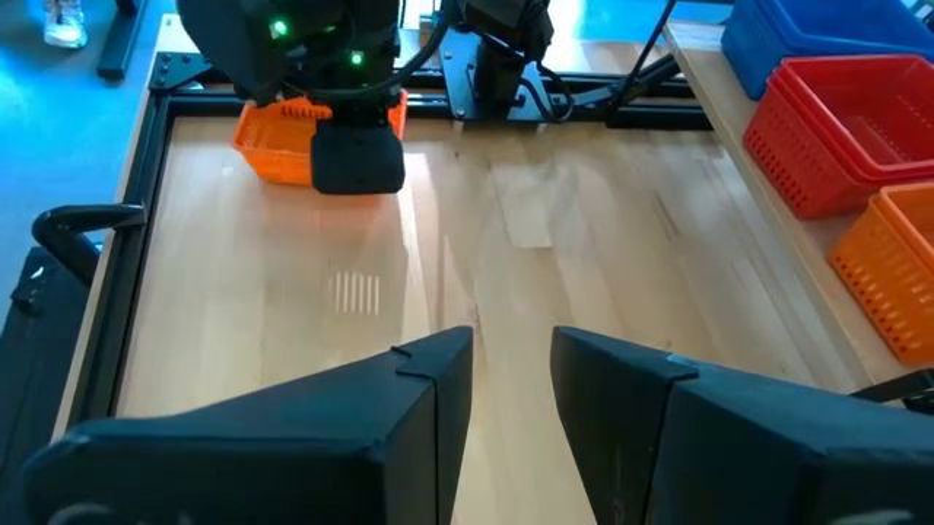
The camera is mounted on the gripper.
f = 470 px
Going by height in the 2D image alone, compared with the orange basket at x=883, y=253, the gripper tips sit lower.
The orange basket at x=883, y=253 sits 33 centimeters from the gripper's fingertips.
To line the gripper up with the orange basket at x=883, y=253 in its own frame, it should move 26 centimeters to the right and 4 centimeters down.
